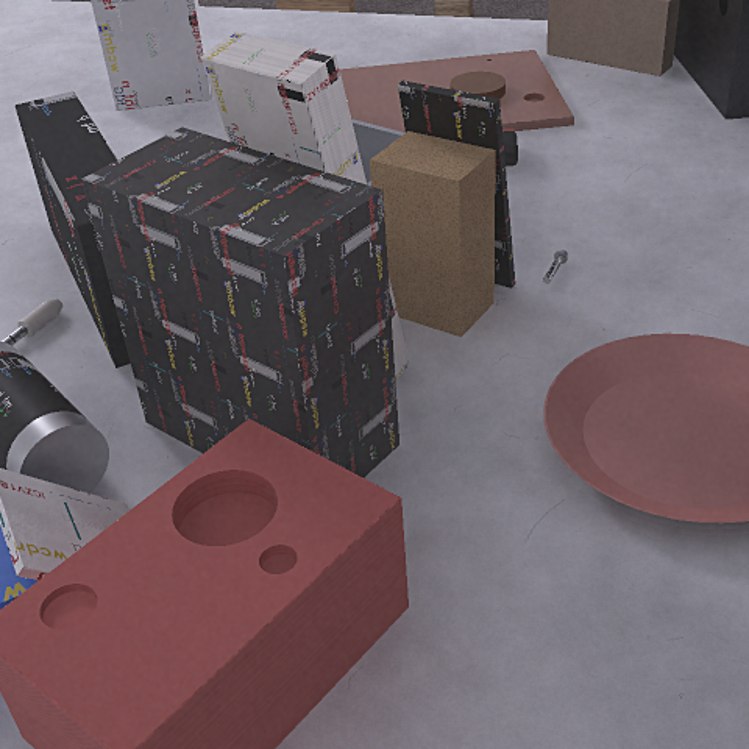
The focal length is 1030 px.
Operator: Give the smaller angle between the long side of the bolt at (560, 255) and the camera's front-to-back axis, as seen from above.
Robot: 28 deg.
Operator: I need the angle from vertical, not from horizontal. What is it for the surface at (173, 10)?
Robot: 0 deg.
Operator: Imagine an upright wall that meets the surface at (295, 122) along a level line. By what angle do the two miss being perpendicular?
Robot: 79 deg.
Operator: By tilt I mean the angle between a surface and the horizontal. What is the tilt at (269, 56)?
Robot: 11 deg.
